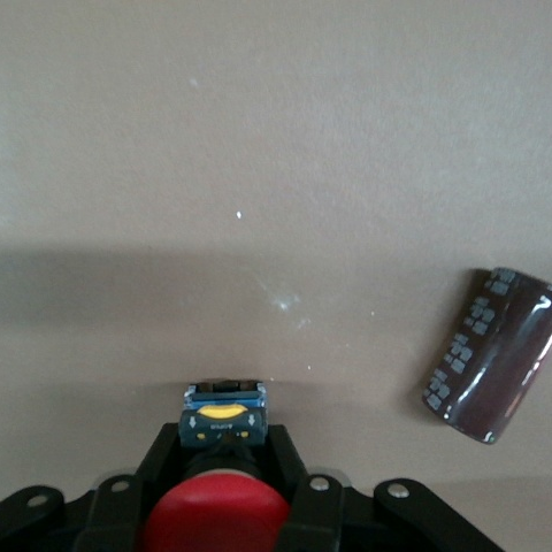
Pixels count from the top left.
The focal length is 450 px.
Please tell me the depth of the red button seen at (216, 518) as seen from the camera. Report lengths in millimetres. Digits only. 102
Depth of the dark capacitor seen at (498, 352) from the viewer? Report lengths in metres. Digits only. 0.158
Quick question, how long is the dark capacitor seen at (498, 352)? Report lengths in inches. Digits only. 2.4
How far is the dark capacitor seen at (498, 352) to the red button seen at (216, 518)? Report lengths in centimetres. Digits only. 11.4
